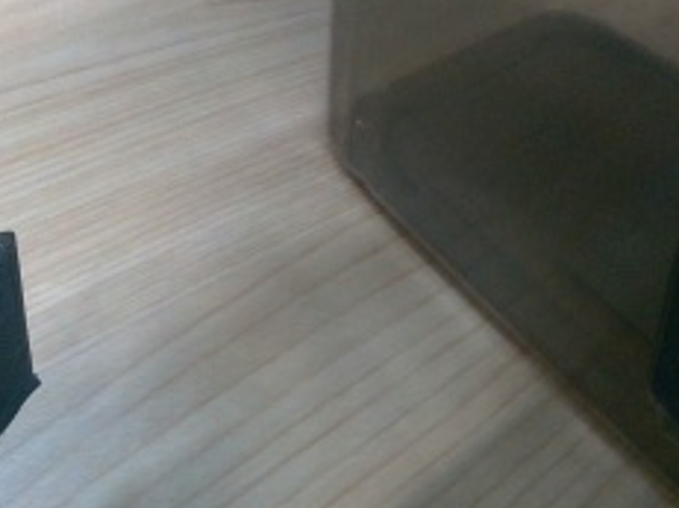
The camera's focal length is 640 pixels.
Please report the distance between the lens and the spot at 13,151. No need to be exact.
=> 16 cm.
So which is further, the spot at 592,36 or the spot at 460,277?
=> The spot at 460,277.
Tell me the depth offset from the spot at 101,259 to the spot at 268,130. No need to be exact.
=> 3 cm.
Depth-wise, which is further back, the spot at 33,503 or the spot at 530,271?
=> The spot at 530,271.
Give the 3D distance separating the spot at 268,130 and the spot at 101,259. No need to be exact.
=> 6 cm.
